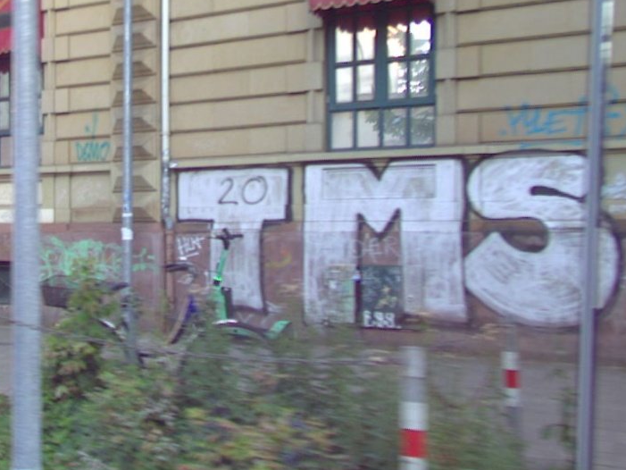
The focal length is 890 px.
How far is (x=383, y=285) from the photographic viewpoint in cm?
937

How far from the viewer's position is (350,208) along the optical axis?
31.5ft

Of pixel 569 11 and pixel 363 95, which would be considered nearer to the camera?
pixel 569 11

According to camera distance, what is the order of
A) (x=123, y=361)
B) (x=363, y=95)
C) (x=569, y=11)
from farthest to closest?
(x=363, y=95) > (x=569, y=11) > (x=123, y=361)

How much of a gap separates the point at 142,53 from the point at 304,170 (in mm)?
2366

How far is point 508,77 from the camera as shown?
30.2 feet

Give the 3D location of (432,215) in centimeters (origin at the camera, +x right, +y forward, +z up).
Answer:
(112, 937, 18)

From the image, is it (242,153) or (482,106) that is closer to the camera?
(482,106)

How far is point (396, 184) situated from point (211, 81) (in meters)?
2.39

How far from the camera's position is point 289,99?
9.86 metres

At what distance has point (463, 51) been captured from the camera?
9261 mm

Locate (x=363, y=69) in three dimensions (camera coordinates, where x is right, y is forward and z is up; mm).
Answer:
(478, 9755, 1690)

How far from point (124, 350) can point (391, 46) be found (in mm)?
5319

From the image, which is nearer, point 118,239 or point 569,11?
point 569,11

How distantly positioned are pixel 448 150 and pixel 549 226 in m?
1.14

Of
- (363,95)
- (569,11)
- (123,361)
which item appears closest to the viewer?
(123,361)

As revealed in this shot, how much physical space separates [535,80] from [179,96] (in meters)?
3.72

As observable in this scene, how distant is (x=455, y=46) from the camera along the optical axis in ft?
30.5

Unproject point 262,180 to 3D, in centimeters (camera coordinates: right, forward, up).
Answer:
(-57, 998, 59)

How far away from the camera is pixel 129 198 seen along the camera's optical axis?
390 inches

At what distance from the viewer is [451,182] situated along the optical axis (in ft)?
30.5

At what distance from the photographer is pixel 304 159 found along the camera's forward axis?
381 inches

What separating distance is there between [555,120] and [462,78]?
3.04ft
